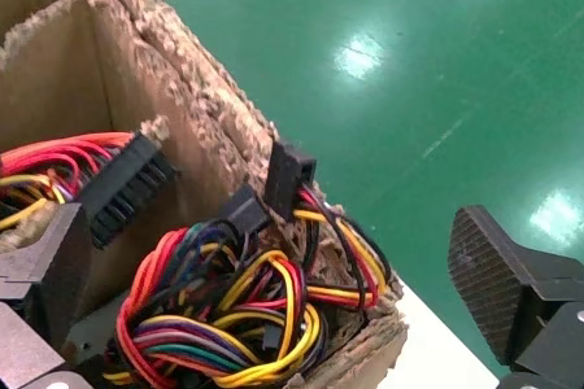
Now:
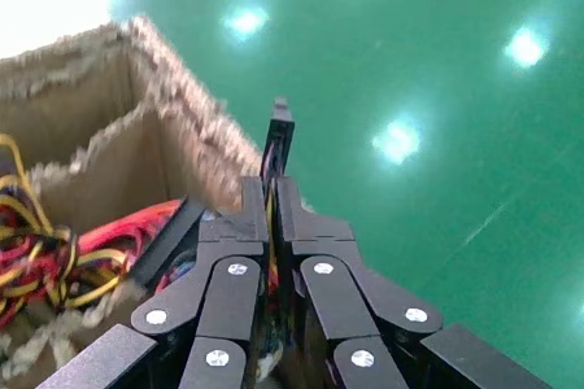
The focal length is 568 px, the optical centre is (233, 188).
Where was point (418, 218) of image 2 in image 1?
[378, 133]
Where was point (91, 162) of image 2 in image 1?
[10, 60]
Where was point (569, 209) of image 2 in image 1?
[525, 124]
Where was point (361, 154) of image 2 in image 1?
[322, 67]
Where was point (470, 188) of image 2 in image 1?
[430, 103]
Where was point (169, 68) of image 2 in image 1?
out of view
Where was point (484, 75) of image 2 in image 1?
out of view
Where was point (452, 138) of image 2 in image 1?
[414, 51]
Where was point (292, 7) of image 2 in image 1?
out of view
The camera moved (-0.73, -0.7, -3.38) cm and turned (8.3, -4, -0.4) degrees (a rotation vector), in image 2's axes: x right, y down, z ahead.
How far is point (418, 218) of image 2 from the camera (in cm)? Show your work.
Same point in image 1: (378, 133)
Lens distortion: small
With the camera's turn undone = (378, 133) rotated by (-8.3, 4, 0.4) degrees = (421, 216)
Parallax in x = 421 - 418 = 3 px, too small to triangulate
Depth ≈ 145.0 cm
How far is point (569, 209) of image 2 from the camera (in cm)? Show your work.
Same point in image 1: (525, 124)
Lens distortion: small
With the camera's turn undone = (525, 124) rotated by (-8.3, 4, 0.4) degrees = (575, 208)
Parallax in x = 575 - 569 = 6 px, too small to triangulate
Depth ≈ 146.4 cm
